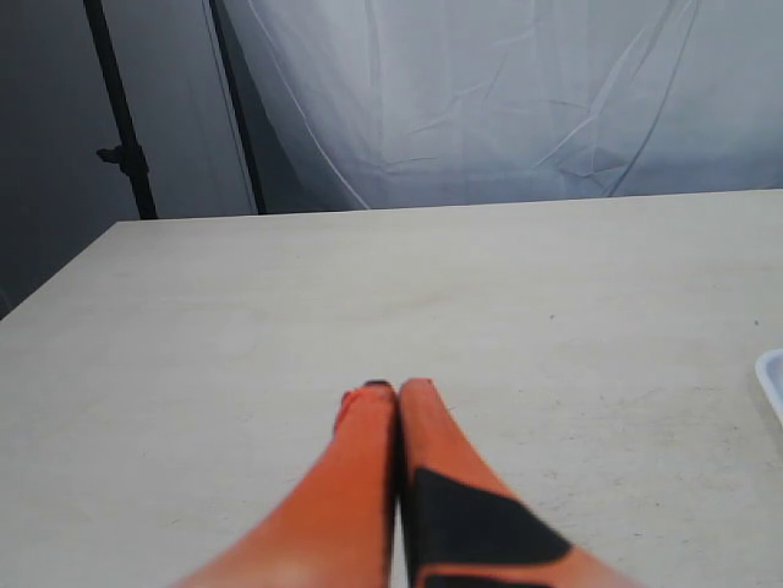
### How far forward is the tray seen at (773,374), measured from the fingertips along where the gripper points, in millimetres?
Approx. 257 mm.

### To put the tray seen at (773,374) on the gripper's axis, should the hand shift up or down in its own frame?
Move down.

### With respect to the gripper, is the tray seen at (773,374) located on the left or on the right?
For the tray seen at (773,374), it's right.

